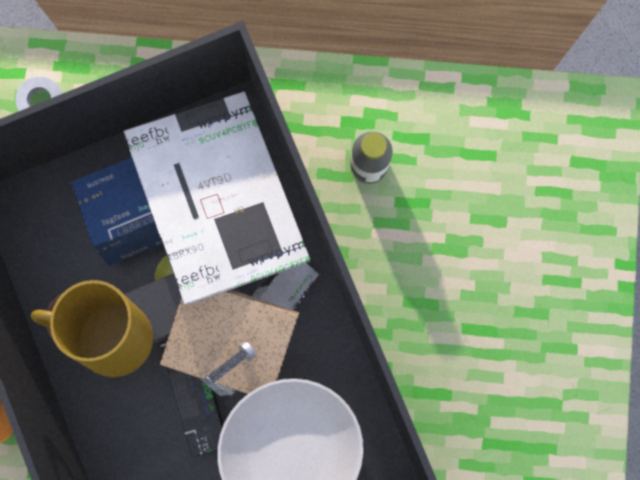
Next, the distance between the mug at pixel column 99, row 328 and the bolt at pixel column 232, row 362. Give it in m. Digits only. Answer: 0.17
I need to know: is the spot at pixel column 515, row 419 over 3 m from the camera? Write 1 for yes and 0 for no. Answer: 0
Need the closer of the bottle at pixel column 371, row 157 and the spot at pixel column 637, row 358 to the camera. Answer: bottle at pixel column 371, row 157
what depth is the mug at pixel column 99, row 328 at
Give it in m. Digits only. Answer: 1.30
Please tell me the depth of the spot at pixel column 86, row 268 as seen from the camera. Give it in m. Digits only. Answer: 1.44
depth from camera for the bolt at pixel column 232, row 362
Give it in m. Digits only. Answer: 1.27
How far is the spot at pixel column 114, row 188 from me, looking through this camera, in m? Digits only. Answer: 1.38
